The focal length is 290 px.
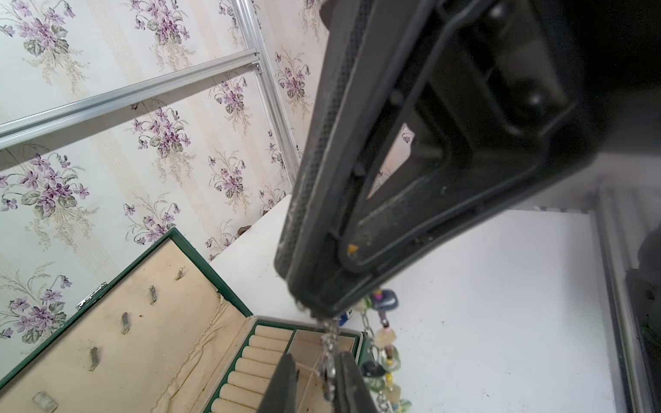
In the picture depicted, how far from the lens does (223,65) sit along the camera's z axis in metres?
0.72

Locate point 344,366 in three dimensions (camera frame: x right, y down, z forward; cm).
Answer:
(0.4, 4.4, 8.6)

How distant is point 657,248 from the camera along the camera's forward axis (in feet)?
0.91

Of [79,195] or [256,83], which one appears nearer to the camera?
[79,195]

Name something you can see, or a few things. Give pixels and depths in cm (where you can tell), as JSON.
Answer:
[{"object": "desk", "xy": [490, 326], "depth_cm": 39.7}, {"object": "chain", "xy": [382, 362]}, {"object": "open box", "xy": [108, 371], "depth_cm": 29.6}]

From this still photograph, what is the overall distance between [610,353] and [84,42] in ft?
2.94

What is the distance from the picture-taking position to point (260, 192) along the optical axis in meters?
0.86

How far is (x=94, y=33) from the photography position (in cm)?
51.9

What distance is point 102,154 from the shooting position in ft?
1.78

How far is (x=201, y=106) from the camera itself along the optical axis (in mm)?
700

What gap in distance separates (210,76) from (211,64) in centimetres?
3.4

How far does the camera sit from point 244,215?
0.82m

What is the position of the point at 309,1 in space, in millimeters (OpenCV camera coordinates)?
(-51, -461, 688)

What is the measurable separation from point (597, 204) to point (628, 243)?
108mm

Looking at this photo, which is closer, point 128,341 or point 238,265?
point 128,341

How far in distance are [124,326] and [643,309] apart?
602 mm

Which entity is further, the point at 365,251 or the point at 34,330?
the point at 34,330

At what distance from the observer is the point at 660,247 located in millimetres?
274
